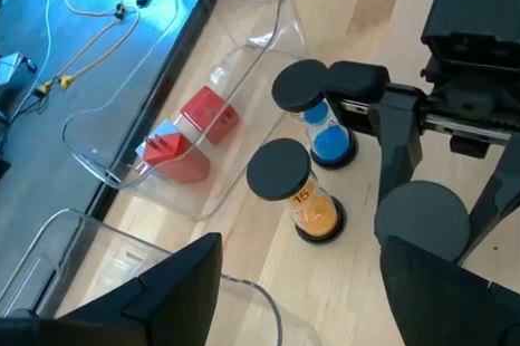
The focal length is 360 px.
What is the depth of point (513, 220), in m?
0.259
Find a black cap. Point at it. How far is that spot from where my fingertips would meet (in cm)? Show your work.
Where the fingertips would meet: at (300, 250), depth ~ 11.0 cm
Black cap: at (279, 165), depth ~ 24.8 cm
Ahead = object depth - fingertip depth = 24.8 - 11.0 = 13.8 cm
Right of the fingertips ~ -0.1 cm
Down from the fingertips ~ -3.3 cm
Straight-line distance = sqrt(ahead**2 + right**2 + down**2) = sqrt(13.8**2 + (-0.1)**2 + (-3.3)**2) = 14.2 cm
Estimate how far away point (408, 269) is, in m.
0.088
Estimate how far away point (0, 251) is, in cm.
198.6
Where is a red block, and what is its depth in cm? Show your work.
Location: (204, 105)
Edges: (197, 127), (224, 101)
Size in pixels = sqrt((224 - 197)**2 + (127 - 101)**2) = 37 px
True size ~ 4.4 cm
Depth = focal length * true size / size in pixels = 360 * 4.4 / 37 = 42.8 cm
